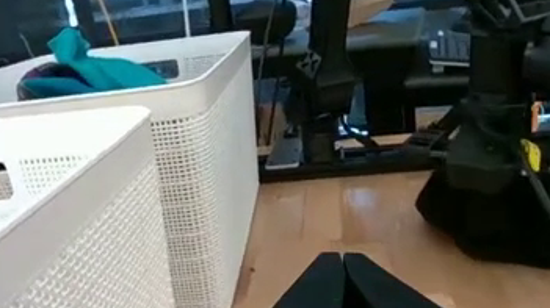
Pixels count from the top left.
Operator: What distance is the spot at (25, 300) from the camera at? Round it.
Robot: Around 17 cm.
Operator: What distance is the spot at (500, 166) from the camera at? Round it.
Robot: Around 45 cm.
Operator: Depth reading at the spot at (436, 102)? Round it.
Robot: Around 104 cm.
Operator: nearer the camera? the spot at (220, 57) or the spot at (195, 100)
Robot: The spot at (195, 100).
